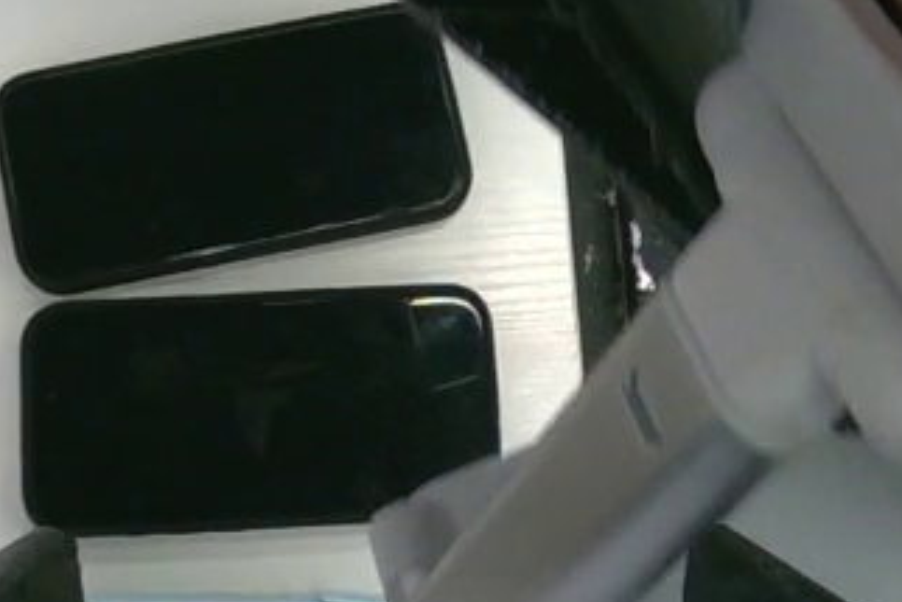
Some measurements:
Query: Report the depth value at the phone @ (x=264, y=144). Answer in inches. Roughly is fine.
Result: around 16 inches
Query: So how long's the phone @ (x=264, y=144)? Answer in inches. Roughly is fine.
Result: around 6 inches
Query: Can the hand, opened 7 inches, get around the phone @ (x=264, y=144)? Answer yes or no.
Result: yes
